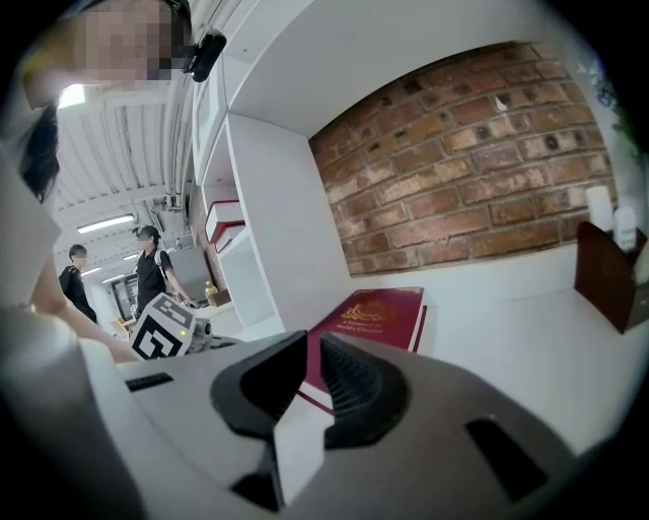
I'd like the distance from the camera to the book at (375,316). 0.241 metres
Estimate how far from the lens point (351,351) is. 0.078 metres
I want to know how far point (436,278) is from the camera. 0.265 metres
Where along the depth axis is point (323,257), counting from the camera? 0.328 metres
